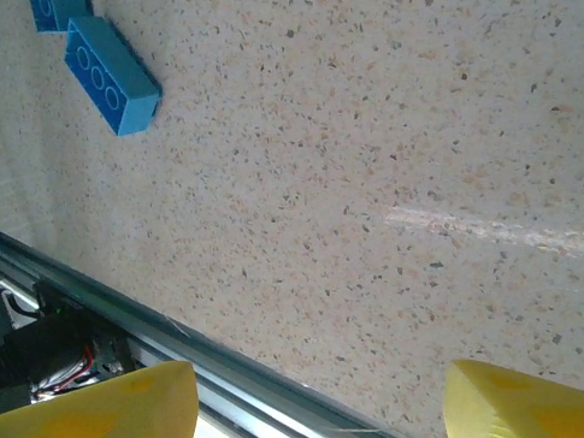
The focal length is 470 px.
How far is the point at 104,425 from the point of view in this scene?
0.229 ft

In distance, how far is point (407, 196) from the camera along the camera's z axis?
18.1 cm

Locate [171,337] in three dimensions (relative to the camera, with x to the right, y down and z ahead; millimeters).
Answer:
(-96, 94, 382)

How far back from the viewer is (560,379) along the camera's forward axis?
163 millimetres

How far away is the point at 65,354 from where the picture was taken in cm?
46.5

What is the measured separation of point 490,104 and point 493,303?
0.241 ft

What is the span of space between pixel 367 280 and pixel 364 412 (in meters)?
0.079

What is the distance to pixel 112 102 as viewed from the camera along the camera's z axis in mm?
266

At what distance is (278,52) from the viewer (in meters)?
0.200

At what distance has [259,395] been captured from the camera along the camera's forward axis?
1.034ft

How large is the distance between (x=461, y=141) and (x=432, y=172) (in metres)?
0.017

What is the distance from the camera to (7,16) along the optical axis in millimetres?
376

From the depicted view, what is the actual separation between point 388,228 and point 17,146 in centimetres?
41.7

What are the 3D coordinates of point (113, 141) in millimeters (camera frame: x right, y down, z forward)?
(-122, -53, 327)

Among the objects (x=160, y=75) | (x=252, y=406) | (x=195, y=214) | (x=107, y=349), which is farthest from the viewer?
(x=107, y=349)

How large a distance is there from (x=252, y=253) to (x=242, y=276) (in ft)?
0.067

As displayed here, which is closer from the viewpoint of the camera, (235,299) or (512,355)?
(512,355)

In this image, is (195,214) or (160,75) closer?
(160,75)

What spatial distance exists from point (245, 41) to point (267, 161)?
5.6 centimetres

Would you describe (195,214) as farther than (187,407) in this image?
Yes

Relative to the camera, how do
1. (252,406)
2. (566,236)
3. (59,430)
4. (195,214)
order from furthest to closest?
1. (252,406)
2. (195,214)
3. (566,236)
4. (59,430)

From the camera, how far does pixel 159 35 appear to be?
0.253 meters

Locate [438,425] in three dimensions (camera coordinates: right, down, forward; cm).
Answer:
(6.6, 9.3, 21.1)
